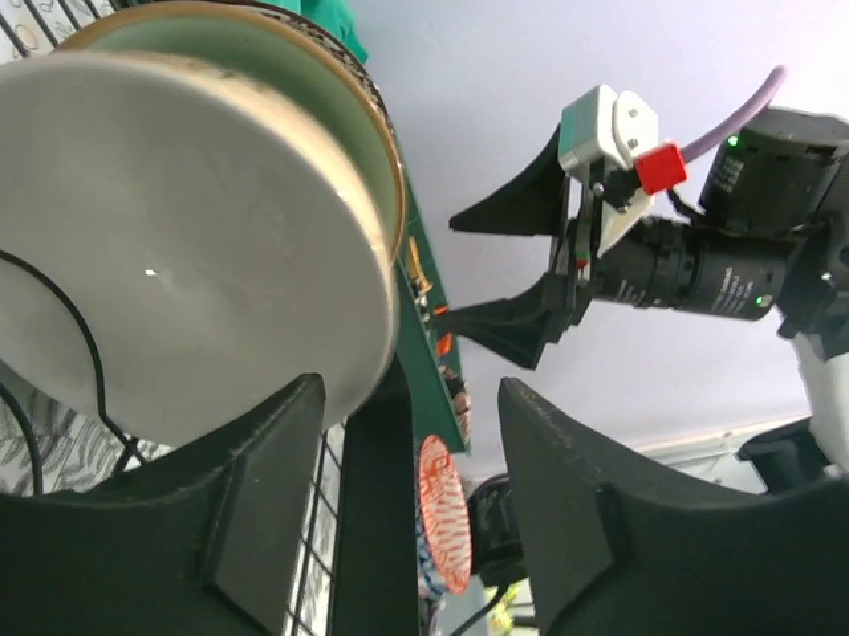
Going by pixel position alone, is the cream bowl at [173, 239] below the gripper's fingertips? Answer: No.
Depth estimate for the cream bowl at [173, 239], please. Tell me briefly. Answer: Estimated at 0.131 m.
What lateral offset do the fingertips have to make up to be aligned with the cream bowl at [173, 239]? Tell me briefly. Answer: That's 0.060 m left.
